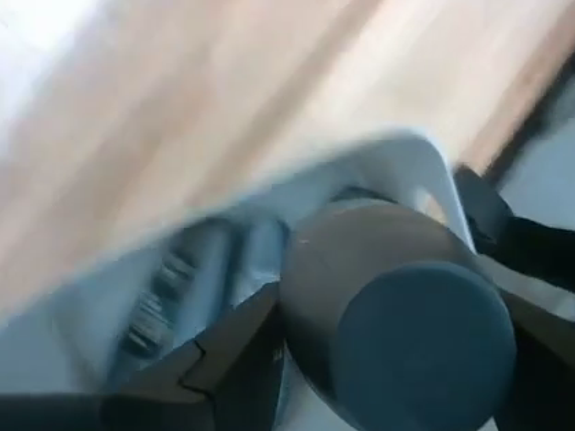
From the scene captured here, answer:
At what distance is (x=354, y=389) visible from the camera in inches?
2.72

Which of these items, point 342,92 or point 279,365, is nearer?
point 279,365

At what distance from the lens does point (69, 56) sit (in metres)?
0.221

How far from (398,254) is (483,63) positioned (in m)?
0.264

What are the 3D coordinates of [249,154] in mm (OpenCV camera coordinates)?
(-20, -34, 251)

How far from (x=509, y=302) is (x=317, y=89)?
194mm

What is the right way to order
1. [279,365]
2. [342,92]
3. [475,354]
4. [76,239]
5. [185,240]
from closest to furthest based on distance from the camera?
[475,354] → [279,365] → [185,240] → [76,239] → [342,92]

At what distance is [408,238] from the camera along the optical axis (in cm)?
7.7

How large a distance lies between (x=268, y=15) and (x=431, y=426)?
22.6 centimetres

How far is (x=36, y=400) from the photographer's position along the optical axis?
38mm

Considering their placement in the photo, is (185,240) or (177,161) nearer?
(185,240)

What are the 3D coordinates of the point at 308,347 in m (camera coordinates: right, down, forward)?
(0.004, 0.024, 0.079)

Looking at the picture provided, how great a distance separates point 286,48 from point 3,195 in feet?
0.516

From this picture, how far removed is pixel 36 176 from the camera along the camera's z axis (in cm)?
22.6

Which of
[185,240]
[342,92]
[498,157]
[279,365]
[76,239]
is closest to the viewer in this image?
[279,365]

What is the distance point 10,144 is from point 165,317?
4.25 inches

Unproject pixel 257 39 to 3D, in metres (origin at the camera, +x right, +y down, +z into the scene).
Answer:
(-0.016, -0.095, 0.242)

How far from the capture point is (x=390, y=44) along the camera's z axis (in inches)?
10.37

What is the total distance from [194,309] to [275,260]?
44 millimetres

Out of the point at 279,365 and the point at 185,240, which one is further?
the point at 185,240

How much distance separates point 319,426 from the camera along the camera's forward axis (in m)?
0.223

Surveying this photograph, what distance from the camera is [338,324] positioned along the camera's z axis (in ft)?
0.226

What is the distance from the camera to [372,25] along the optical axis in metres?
0.258
